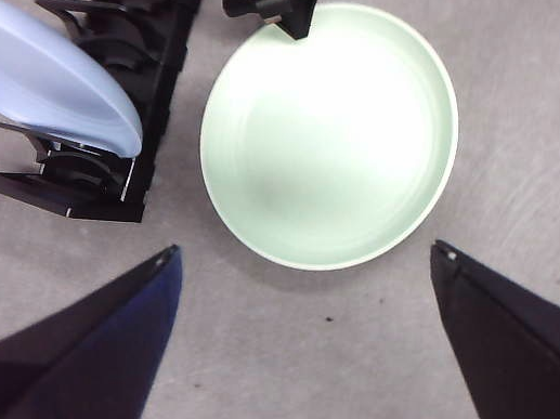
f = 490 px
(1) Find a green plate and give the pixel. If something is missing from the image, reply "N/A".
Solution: (328,134)
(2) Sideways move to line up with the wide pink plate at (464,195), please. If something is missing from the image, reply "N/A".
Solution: N/A
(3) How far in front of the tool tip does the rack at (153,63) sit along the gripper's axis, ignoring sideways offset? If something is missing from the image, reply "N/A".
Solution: 0.324 m
